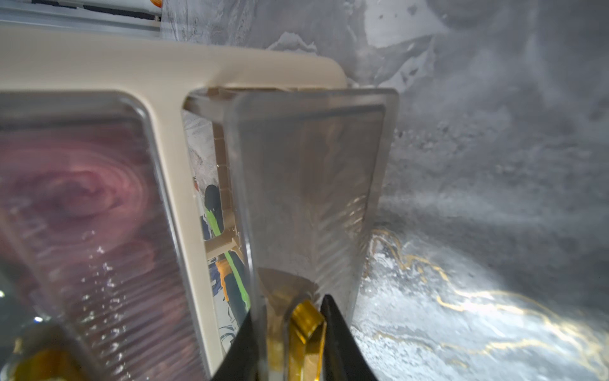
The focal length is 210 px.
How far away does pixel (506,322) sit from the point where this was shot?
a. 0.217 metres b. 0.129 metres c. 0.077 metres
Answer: c. 0.077 metres
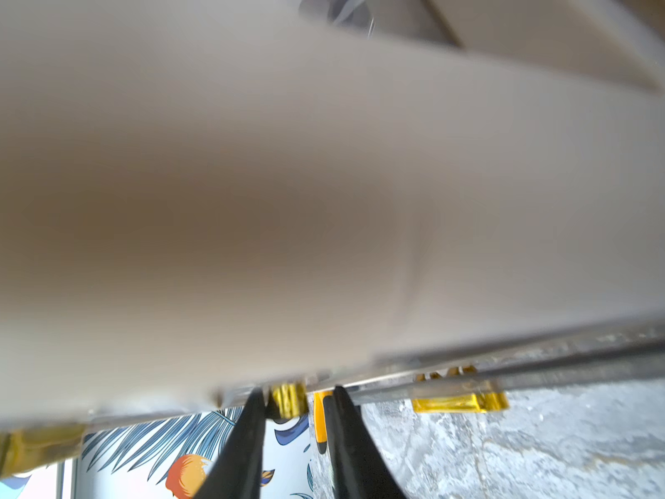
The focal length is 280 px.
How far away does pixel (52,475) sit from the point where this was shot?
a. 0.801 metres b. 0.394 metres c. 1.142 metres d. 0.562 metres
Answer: b. 0.394 metres
